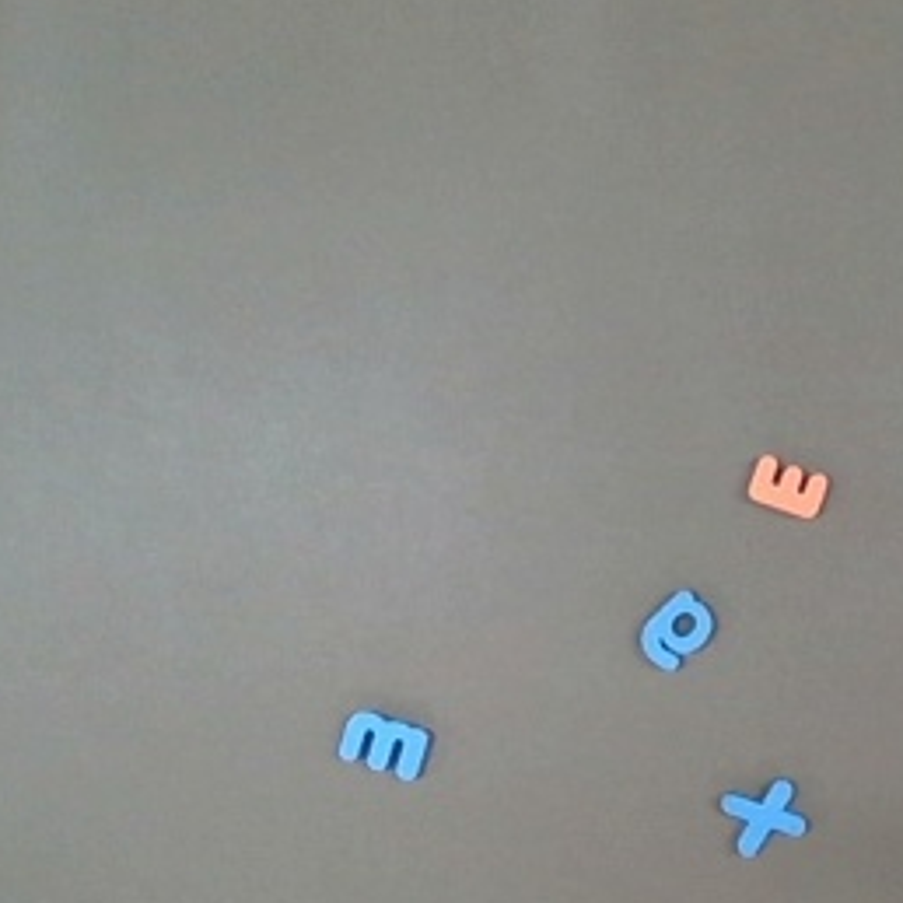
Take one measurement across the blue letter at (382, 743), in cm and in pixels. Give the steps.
True size ≈ 3.8 cm
Edge pixels: (344, 730), (424, 757)
Size in the image = √((424 − 344)² + (757 − 730)²) = 84 px
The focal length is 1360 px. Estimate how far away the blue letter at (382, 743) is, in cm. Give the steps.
Depth = focal length × true size ÷ size in the image = 1360 × 3.8 ÷ 84 = 61.5 cm
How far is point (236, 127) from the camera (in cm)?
60.9
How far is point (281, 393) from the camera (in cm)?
61.3
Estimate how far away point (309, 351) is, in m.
0.61
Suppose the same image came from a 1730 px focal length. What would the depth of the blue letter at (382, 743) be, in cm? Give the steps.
Depth = focal length × true size ÷ size in the image = 1730 × 3.8 ÷ 84 = 78.3 cm
